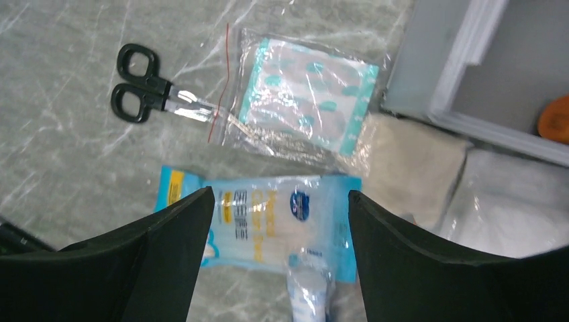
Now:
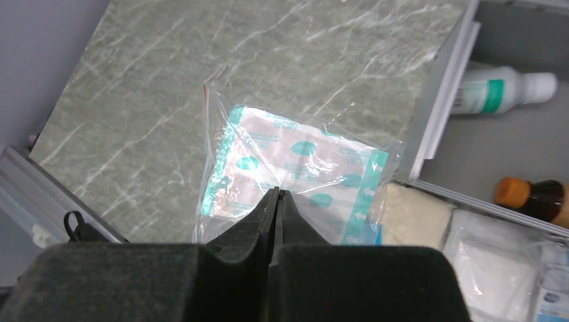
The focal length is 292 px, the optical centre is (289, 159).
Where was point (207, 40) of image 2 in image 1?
out of view
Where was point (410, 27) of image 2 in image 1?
out of view
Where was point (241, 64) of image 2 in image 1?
out of view
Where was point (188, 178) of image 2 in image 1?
[68, 120]
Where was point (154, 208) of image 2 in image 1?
[28, 169]
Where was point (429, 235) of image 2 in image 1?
[430, 190]
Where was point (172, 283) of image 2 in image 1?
on the gripper
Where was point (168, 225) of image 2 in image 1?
[54, 192]
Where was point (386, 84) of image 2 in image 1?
out of view
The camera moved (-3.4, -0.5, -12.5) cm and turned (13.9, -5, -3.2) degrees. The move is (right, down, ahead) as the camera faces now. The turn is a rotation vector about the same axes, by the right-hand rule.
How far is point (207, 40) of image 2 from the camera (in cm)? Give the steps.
In image 1: out of view, so can't triangulate
Depth by eye: about 40.1 cm
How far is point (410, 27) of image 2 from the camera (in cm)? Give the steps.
In image 1: out of view, so can't triangulate
Depth by eye: about 34.0 cm
